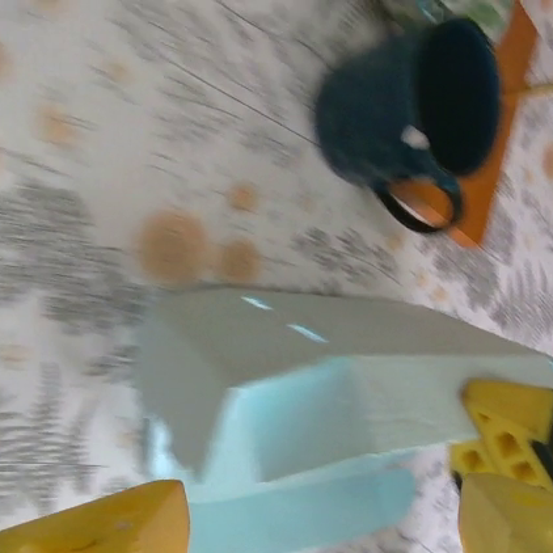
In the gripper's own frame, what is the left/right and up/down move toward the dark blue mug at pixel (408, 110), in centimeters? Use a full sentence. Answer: The alignment correction needed for the dark blue mug at pixel (408, 110) in the gripper's own frame is 5 cm right and 5 cm up.
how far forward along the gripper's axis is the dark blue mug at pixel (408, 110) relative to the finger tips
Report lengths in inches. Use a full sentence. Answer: The forward distance from the fingertips along the tool axis to the dark blue mug at pixel (408, 110) is 8 in.
